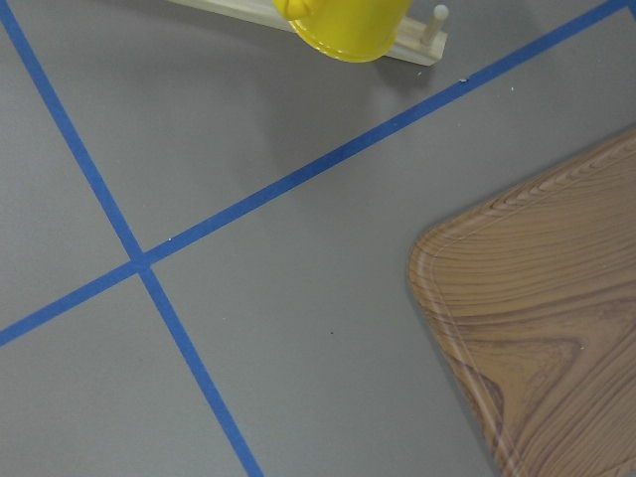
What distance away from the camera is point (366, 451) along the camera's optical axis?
333mm

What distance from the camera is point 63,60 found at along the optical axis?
328mm

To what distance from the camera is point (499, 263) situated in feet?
1.044

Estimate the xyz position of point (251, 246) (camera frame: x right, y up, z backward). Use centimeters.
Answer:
(-4.7, -0.5, -33.0)

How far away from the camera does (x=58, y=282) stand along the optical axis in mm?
331

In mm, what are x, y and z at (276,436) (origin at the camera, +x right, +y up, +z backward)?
(-30, -142, -333)

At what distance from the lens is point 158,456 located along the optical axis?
1.093ft

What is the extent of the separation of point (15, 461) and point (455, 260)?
0.348m

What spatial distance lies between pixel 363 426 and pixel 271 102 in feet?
0.793

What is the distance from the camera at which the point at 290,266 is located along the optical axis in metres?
0.331

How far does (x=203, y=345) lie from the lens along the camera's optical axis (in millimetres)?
332

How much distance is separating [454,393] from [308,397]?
0.105 m

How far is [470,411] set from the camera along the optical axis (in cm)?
33.3

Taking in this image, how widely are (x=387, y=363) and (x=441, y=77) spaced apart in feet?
0.684

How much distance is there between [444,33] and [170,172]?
21.3cm

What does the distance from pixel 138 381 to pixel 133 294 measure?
62mm

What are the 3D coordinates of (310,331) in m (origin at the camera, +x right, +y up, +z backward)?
(-0.005, -0.065, -0.331)

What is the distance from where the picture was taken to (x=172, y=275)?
0.331 meters
